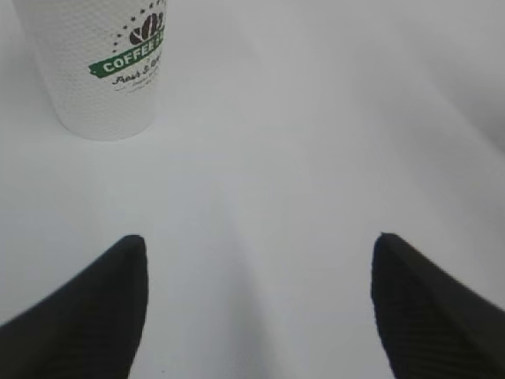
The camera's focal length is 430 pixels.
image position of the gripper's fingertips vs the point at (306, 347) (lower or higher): higher
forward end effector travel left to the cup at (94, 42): 9.7 cm
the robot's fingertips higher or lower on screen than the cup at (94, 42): lower
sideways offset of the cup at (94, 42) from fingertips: 7.3 cm to the left
